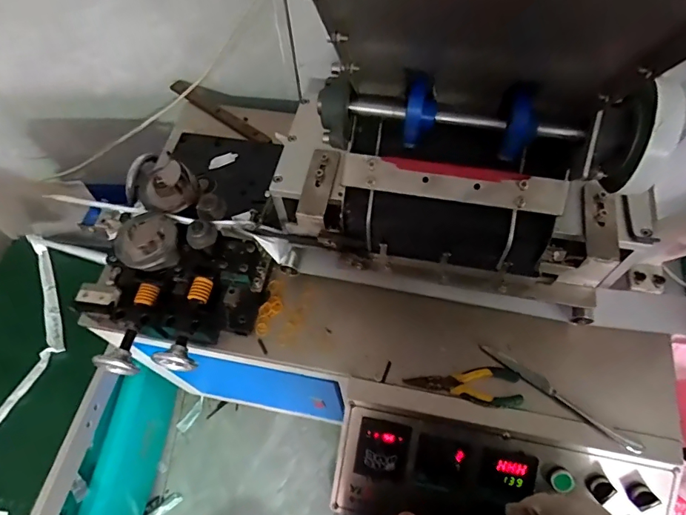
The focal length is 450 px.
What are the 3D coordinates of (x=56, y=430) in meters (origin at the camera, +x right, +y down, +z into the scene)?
(-0.477, 0.290, 0.739)

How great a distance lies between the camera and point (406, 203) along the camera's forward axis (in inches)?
22.43

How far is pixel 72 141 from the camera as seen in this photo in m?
1.170

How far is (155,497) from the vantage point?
1103 millimetres

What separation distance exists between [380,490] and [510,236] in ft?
1.299

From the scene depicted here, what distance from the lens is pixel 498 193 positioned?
530 mm

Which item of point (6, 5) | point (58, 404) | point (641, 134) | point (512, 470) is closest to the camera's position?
point (641, 134)

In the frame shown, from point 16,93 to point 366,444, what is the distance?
3.515 ft

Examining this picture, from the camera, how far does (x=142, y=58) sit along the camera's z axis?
3.022 feet

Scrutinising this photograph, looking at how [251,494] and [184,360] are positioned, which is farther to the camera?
[251,494]

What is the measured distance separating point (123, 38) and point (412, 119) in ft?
2.240

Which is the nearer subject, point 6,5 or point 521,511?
point 521,511

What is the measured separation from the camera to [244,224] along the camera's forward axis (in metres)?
0.671

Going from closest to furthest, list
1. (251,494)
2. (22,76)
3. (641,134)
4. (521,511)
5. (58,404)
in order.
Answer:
1. (641,134)
2. (521,511)
3. (58,404)
4. (22,76)
5. (251,494)

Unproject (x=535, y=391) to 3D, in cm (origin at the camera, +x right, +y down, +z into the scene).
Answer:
(26.7, 18.7, 61.9)

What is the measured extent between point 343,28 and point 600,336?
0.536 meters

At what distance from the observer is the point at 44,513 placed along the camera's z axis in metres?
0.702

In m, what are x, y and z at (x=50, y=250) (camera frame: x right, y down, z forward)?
(-0.604, -0.013, 0.934)

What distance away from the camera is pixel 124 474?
39.05 inches

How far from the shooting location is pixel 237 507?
1.093 meters

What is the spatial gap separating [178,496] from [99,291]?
0.700 m

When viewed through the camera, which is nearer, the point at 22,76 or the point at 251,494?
the point at 22,76

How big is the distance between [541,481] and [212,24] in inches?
36.96
